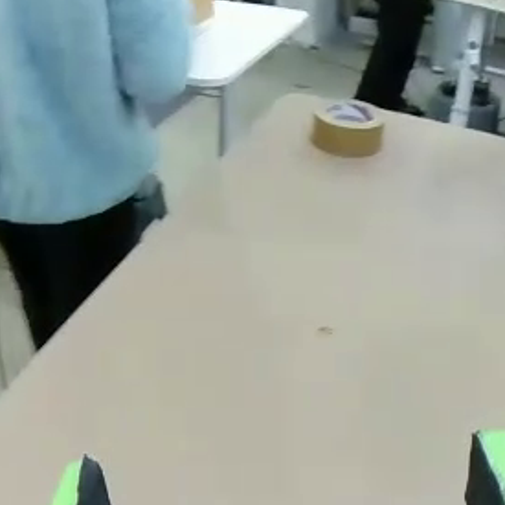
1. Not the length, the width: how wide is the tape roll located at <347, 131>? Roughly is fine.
11 centimeters.
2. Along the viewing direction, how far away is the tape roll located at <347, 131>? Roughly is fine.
94 centimeters.
